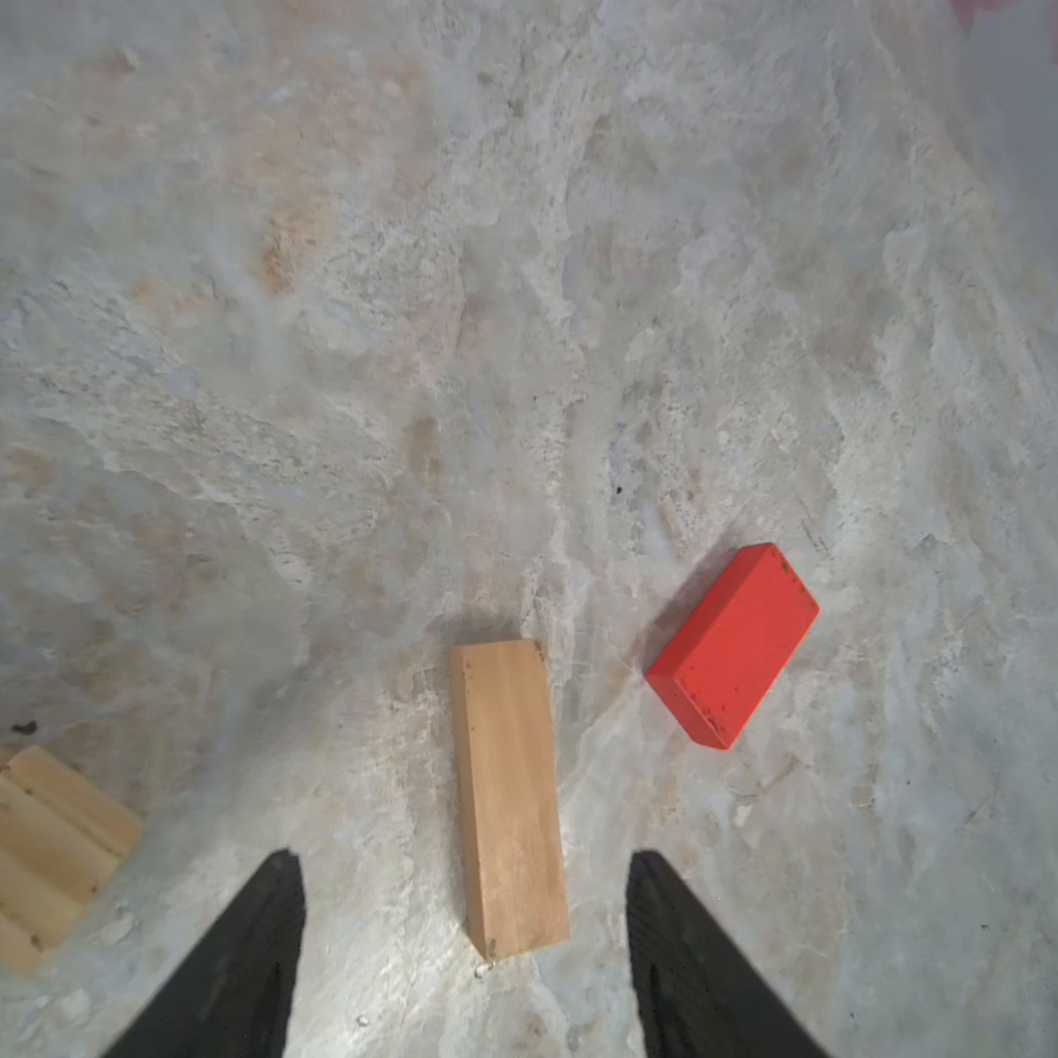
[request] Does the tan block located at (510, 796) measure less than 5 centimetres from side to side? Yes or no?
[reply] yes
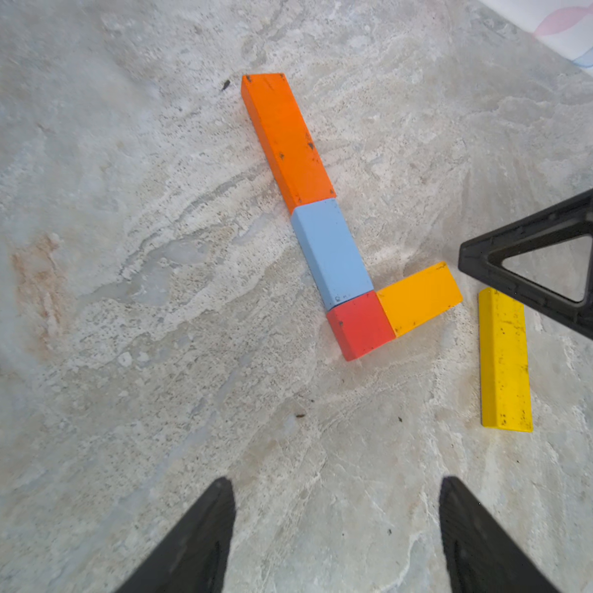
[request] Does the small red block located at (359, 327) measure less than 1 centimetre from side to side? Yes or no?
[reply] no
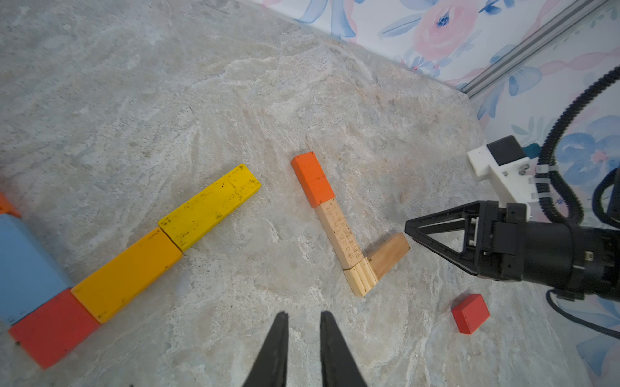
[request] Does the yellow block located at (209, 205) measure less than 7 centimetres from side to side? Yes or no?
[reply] yes
